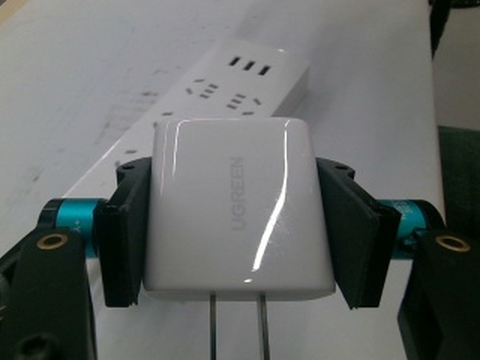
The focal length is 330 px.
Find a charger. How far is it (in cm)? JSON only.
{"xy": [239, 245], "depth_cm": 8.2}
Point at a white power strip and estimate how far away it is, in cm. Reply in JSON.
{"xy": [245, 81], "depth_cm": 25.7}
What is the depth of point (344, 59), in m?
0.301
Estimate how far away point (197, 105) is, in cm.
25.0
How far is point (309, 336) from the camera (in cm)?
17.8
